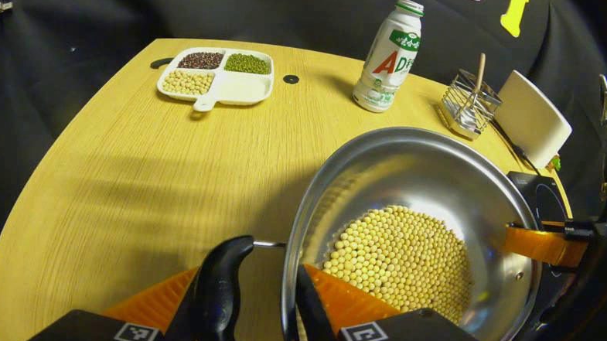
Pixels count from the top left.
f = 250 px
Q1. How far away from the viewer does pixel column 336, row 83 sit? Tell me briefly.
A1. Roughly 398 mm from the viewpoint.

Q2. How far away from the viewer does the yellow beans at column 403, row 257 sit? Tell me briefly.
A2. Roughly 212 mm from the viewpoint.

Q3. How far away from the viewer does the black side handle at column 222, row 298 sit? Tell me briefly.
A3. Roughly 97 mm from the viewpoint.

Q4. How far away from the viewer does the table at column 128, row 184 sit? Tell me briefly.
A4. Roughly 181 mm from the viewpoint.

Q5. How far away from the viewer does the dish at column 217, row 76 sit? Tell me briefly.
A5. Roughly 293 mm from the viewpoint.

Q6. How far away from the viewer does pixel column 222, row 276 sit? Tell me briefly.
A6. Roughly 106 mm from the viewpoint.

